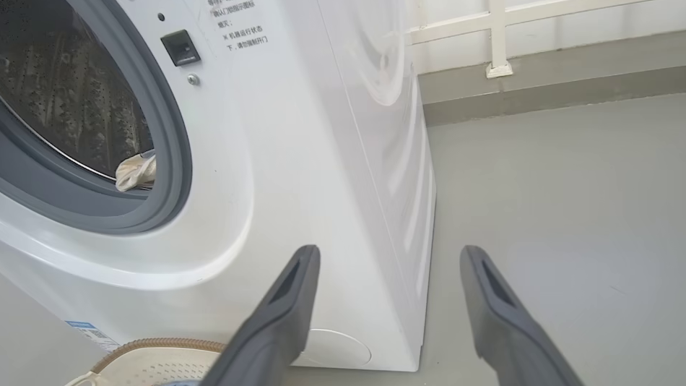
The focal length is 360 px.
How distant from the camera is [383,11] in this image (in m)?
0.402

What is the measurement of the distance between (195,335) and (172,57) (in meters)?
0.395

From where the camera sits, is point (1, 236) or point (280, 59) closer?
point (280, 59)

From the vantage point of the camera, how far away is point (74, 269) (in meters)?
0.471

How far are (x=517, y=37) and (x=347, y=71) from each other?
931 millimetres

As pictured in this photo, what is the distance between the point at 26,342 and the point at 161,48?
34.02 inches

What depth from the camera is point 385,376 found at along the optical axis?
47.3 cm

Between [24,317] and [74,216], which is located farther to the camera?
[24,317]

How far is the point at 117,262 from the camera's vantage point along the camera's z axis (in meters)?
0.461

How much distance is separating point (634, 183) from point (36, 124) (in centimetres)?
91.8

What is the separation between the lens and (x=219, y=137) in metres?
0.298

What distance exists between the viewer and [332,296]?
0.370 m

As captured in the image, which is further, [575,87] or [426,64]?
[426,64]

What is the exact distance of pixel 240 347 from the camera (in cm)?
7.1

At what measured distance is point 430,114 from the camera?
949mm

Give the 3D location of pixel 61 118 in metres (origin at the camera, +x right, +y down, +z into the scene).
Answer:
(-0.364, -0.097, 0.489)

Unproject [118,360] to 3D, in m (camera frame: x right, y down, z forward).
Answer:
(-0.299, 0.224, 0.494)

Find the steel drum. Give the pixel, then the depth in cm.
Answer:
(54, 76), 50.0 cm
